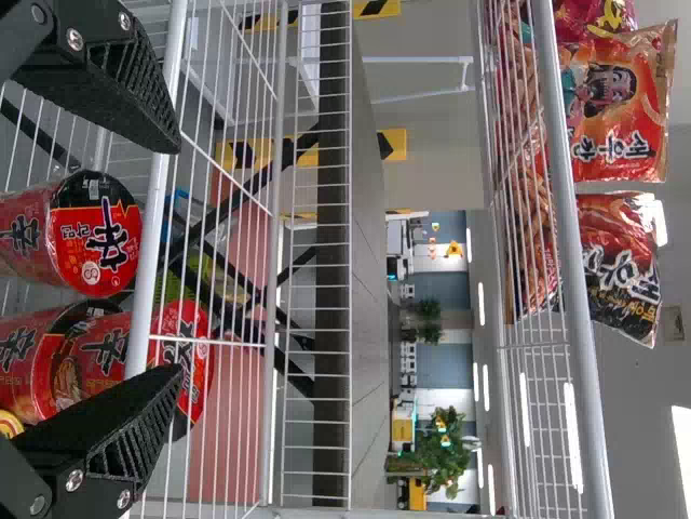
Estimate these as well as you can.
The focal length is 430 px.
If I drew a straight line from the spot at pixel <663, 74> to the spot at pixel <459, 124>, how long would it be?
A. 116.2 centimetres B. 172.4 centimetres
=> A
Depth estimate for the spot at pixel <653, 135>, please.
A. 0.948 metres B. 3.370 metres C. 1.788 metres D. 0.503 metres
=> D
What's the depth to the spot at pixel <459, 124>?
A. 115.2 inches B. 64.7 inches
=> B
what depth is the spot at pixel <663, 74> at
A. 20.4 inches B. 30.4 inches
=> A
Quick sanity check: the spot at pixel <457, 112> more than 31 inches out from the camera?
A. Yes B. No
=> A
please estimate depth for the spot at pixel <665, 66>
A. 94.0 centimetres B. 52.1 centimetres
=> B
